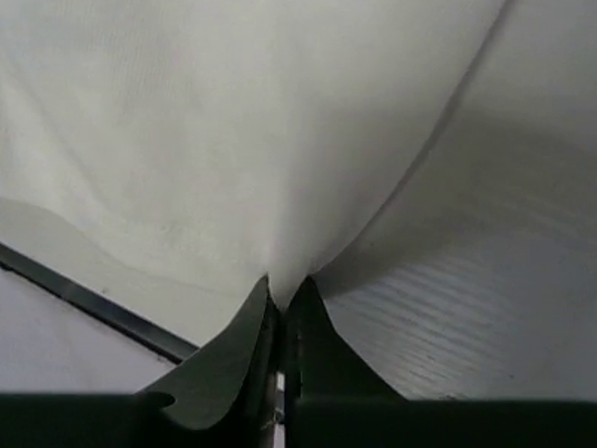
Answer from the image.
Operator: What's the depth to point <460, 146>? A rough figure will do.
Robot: Somewhere near 10 cm.
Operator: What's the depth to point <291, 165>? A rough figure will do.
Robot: Somewhere near 12 cm.
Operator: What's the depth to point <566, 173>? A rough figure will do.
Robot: Somewhere near 9 cm.
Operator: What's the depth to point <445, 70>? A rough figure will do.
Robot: Somewhere near 9 cm.
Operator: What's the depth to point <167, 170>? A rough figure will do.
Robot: Somewhere near 14 cm.
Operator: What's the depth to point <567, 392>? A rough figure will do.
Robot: Somewhere near 12 cm.
